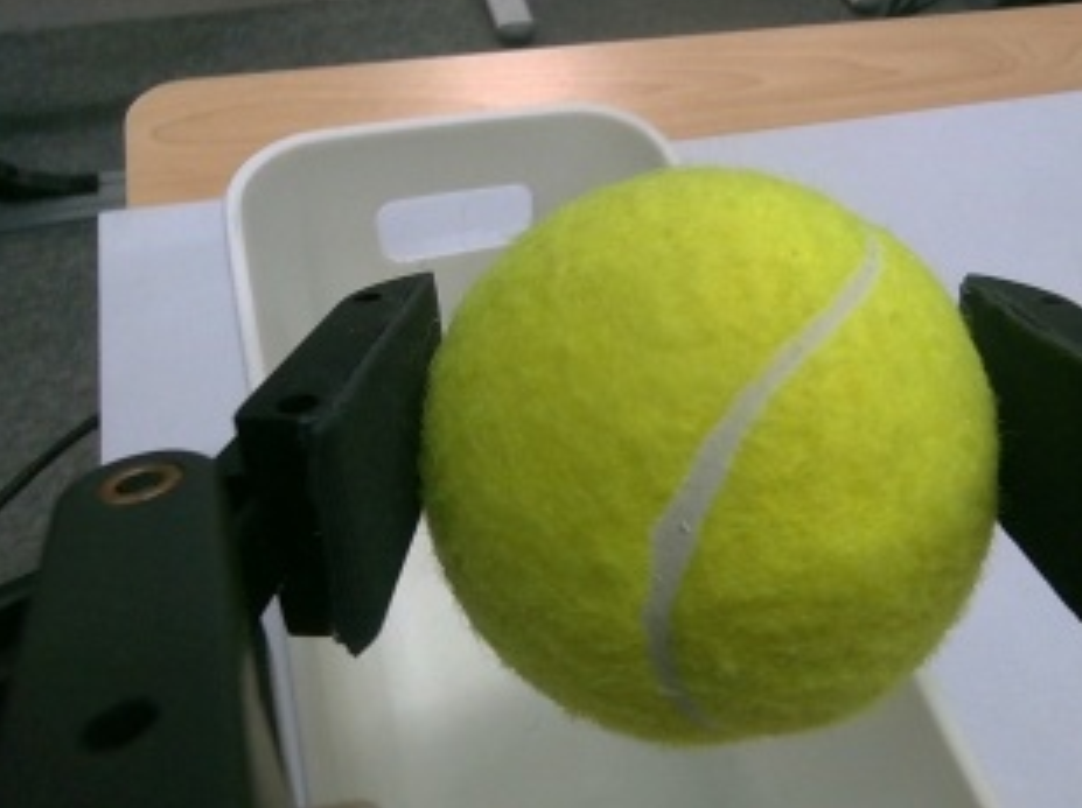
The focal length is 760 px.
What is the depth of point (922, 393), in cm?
8.0
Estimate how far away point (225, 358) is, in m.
0.25
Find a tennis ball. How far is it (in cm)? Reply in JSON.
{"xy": [712, 435], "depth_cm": 7.4}
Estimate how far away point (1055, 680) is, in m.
0.22
